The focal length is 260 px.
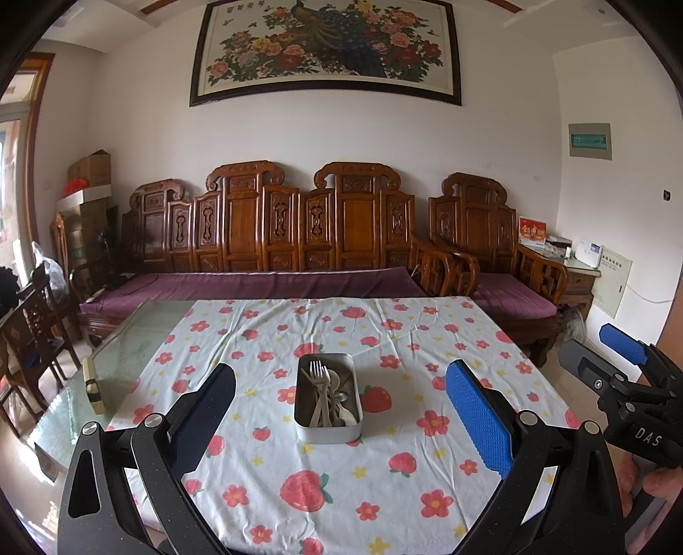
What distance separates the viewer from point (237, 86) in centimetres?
120.4

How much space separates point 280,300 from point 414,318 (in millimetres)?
476

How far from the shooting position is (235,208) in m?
1.479

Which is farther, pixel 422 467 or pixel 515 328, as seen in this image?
pixel 515 328

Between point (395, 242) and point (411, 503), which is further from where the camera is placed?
point (395, 242)

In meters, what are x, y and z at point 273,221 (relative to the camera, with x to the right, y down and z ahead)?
(-0.404, -0.414, 1.508)

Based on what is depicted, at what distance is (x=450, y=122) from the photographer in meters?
1.365

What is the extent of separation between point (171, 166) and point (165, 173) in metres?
0.070

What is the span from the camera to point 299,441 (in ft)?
1.383

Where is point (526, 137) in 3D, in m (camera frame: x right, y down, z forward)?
(1.403, -1.159, 1.363)

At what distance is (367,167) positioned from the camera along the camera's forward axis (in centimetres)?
145.0

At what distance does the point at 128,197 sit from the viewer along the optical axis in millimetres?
1428

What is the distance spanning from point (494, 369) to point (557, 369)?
47.22 inches

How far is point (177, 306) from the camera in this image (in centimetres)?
87.0

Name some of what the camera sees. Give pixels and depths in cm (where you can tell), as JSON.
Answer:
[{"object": "small pale block", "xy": [93, 384]}, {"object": "grey metal tin", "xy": [329, 431], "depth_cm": 40.1}, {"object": "flowered cloth", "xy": [384, 470], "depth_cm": 36.7}, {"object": "fork", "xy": [318, 374], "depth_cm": 54.2}]

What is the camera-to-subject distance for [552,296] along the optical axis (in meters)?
1.197

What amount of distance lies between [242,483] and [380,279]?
122.3 centimetres

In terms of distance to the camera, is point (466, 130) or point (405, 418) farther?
point (466, 130)
